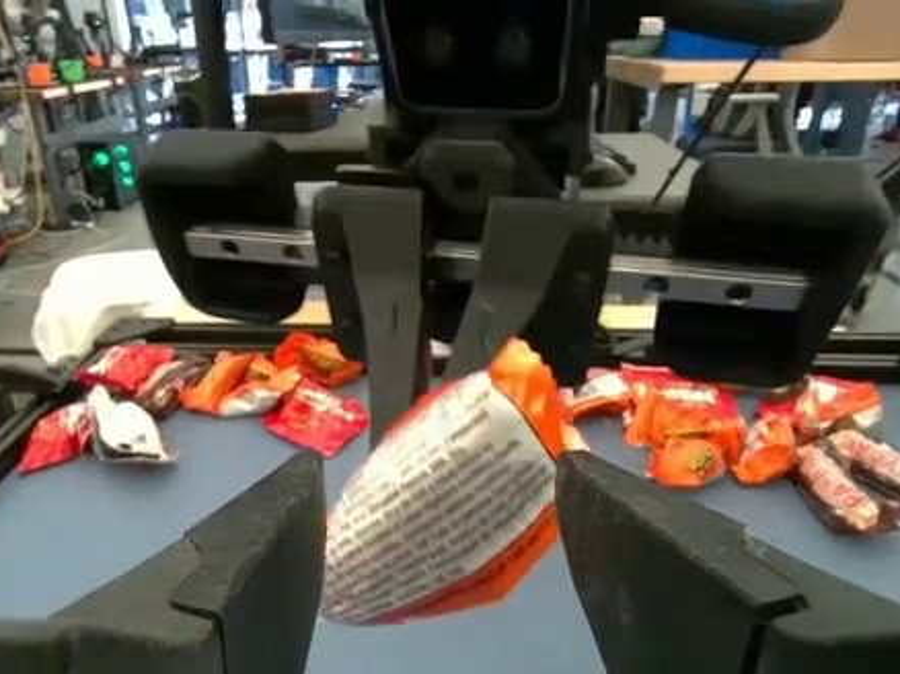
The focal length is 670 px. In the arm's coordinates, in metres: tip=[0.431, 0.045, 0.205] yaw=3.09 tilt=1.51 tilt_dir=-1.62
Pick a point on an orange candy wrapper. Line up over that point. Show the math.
Orange candy wrapper: pixel (442, 531)
Where the gripper would land: (442, 584)
Gap right in the picture ≈ 0.001 m
Gap up in the picture ≈ 0.004 m
Picture right, in the arm's axes = (cos(yaw), sin(yaw)) = (cos(3.09), sin(3.09)) = (-0.999, 0.052)
Picture up, in the arm's axes = (-sin(yaw), cos(yaw)) = (-0.052, -0.999)
Move = gap right · picture right + gap up · picture up = 0.001 · (-0.999, 0.052) + 0.004 · (-0.052, -0.999) = (-0.001, -0.004) m
Target = tip + move = (0.431, 0.045) + (-0.001, -0.004) = (0.430, 0.041) m
Length of the move = √((-0.001)² + (-0.004)²) = 0.004 m
Lined up before moving (within 0.02 m)? 0.004 < 0.02, so yes
